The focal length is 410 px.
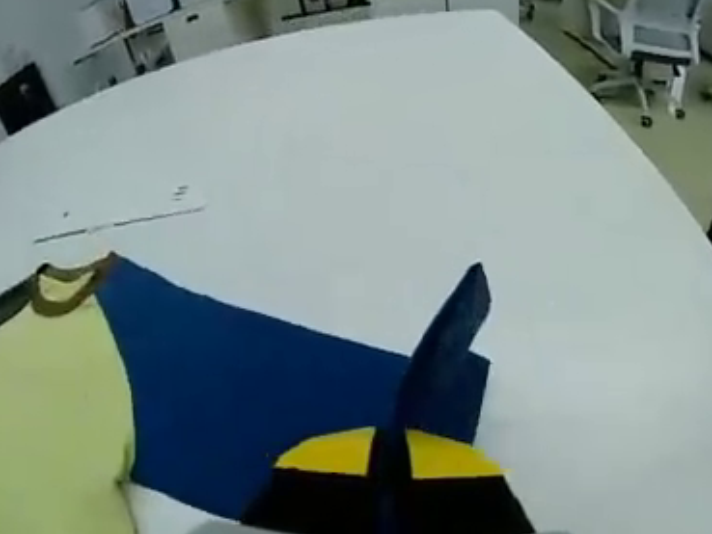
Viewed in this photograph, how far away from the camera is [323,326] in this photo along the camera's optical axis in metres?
0.267

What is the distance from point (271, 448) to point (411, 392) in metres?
0.127

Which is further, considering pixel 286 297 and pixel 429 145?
pixel 429 145

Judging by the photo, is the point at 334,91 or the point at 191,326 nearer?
the point at 191,326

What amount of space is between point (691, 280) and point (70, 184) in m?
0.764

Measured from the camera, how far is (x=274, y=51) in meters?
0.726

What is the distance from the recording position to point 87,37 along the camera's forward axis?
177.6 cm

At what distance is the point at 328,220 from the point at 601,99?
2.207 metres

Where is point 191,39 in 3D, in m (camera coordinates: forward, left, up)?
(1.833, 0.917, 1.218)

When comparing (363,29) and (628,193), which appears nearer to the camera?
(628,193)

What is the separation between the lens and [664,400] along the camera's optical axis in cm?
18.0

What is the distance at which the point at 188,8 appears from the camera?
5.629 feet

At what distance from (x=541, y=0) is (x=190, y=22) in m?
3.832

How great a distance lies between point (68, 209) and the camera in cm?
45.6

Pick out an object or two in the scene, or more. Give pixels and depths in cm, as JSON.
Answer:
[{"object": "blue sleeve", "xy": [247, 382], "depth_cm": 24.4}, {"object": "pale strip", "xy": [120, 216], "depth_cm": 40.9}]

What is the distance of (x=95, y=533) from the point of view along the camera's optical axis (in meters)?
0.179

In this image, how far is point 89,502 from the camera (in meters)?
0.193

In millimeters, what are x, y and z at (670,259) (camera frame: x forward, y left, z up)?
(243, -239, 2)
